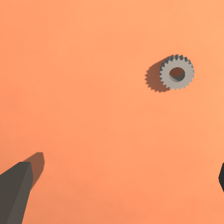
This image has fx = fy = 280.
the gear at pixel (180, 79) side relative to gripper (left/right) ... right
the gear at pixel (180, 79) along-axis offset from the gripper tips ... 10.4 cm
